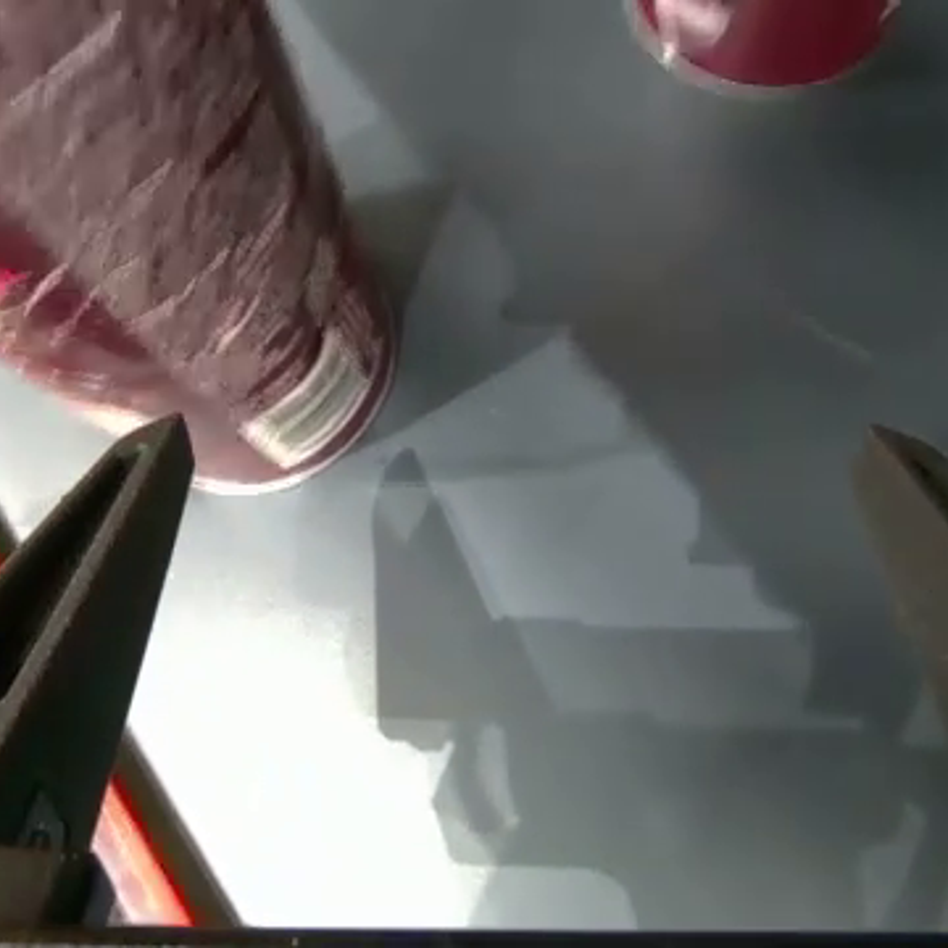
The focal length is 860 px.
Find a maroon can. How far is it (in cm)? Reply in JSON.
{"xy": [741, 43], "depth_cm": 19.7}
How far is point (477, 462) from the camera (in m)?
0.200
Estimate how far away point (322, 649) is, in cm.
19.3
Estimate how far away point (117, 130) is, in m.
0.083
